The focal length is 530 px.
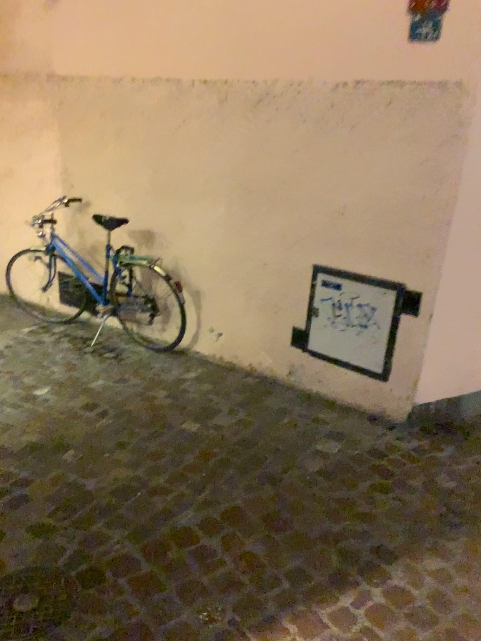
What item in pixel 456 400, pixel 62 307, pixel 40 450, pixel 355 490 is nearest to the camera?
pixel 355 490

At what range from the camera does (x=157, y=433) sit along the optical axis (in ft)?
8.57

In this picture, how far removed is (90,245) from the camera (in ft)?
13.3

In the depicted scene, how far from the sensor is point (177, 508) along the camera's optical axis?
6.66 feet

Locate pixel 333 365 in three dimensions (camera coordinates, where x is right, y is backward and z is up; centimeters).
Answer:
(54, -305, -30)

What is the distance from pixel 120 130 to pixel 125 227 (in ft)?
2.24

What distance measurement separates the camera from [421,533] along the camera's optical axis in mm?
1998

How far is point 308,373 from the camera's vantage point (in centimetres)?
315

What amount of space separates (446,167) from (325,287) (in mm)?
880

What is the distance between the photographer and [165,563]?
1754 mm

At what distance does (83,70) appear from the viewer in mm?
3891

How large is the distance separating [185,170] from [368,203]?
131 centimetres

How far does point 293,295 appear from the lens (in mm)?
3129

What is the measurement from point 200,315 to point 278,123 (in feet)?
4.49

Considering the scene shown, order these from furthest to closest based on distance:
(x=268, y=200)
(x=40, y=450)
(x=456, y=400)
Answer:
1. (x=268, y=200)
2. (x=456, y=400)
3. (x=40, y=450)

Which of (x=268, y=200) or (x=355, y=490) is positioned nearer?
(x=355, y=490)

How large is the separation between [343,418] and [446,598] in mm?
1195

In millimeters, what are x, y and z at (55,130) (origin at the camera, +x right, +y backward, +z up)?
(-1476, -4273, 1468)

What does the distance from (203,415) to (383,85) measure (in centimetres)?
187

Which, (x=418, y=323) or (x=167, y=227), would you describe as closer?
(x=418, y=323)

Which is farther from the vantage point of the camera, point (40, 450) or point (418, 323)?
point (418, 323)

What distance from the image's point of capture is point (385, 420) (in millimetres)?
2830

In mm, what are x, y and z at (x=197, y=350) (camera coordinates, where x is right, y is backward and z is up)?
(-288, -3697, -257)
